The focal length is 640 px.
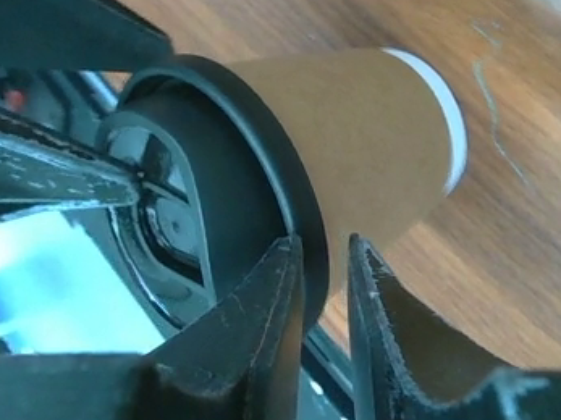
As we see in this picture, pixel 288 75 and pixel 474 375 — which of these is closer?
pixel 474 375

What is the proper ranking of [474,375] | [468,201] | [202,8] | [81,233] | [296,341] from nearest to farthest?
[474,375] < [296,341] < [468,201] < [202,8] < [81,233]

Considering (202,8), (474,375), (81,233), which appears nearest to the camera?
(474,375)

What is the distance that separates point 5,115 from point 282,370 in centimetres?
11.0

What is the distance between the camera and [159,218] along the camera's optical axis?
183 millimetres

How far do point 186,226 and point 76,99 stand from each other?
300mm

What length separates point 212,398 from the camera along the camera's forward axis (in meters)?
0.044

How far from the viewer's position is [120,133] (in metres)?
0.175

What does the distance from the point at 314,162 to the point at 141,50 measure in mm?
81

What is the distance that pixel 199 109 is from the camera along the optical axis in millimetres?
160

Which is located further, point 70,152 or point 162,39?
point 162,39

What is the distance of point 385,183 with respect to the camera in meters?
0.178

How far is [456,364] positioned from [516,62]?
14.1 cm

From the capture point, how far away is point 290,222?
151mm

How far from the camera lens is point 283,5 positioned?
0.258 metres

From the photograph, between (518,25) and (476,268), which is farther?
(476,268)

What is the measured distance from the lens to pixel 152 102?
0.167m

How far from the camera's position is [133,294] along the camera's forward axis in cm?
47.5

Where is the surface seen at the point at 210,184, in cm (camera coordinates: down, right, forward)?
(-0.6, -1.6, 15.1)

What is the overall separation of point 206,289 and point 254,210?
0.075ft

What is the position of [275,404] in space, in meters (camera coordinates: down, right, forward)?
(0.023, 0.000, 0.078)

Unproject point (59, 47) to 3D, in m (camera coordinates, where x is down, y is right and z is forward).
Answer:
(-0.052, -0.071, 0.206)
